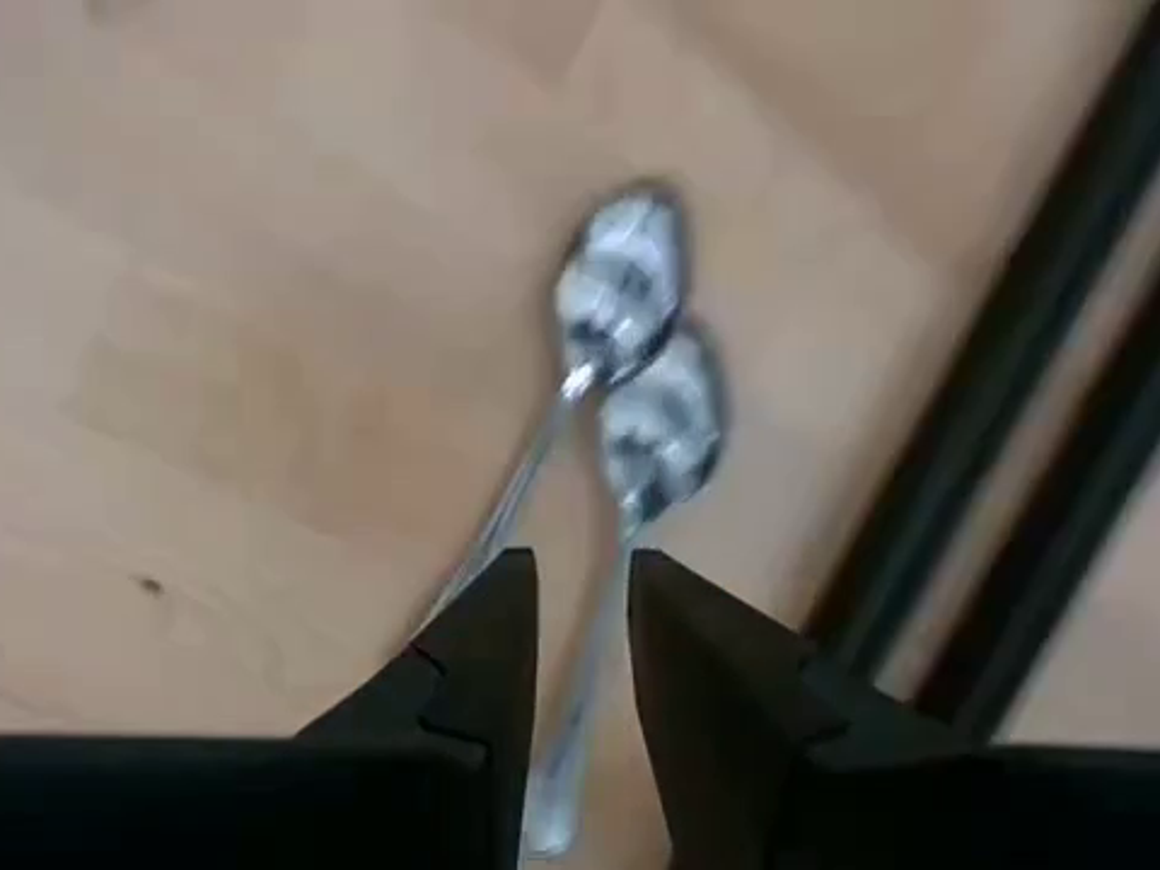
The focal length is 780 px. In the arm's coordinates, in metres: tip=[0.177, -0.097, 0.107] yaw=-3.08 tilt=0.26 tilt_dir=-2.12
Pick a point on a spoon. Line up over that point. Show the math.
Spoon: at (665, 412)
Spot straight below the gripper: (484, 439)
Gap right in the image ≈ 0.055 m
Gap up in the image ≈ 0.008 m
Image right, in the arm's axes = (cos(yaw), sin(yaw)) = (cos(-3.08), sin(-3.08)) = (-0.998, -0.062)
Image up, in the arm's axes = (-sin(yaw), cos(yaw)) = (0.062, -0.998)
Move = gap right · image right + gap up · image up = 0.055 · (-0.998, -0.062) + 0.008 · (0.062, -0.998) = (-0.054, -0.011) m
New position = tip + move = (0.177, -0.097) + (-0.054, -0.011) = (0.123, -0.108) m
Distance to move = √((-0.054)² + (-0.011)²) = 0.055 m
Lined up before moving (within 0.02 m)? 0.055 ≥ 0.02, so no
